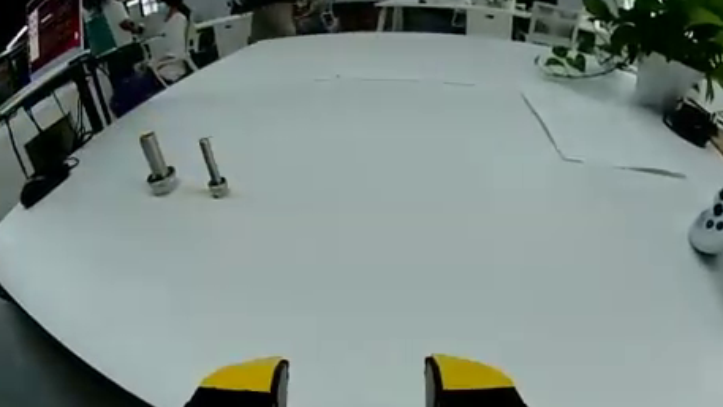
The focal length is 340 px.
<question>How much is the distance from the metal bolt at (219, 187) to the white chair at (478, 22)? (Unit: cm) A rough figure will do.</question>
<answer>approx. 306 cm</answer>
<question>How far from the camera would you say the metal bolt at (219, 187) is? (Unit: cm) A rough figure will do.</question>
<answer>approx. 32 cm</answer>
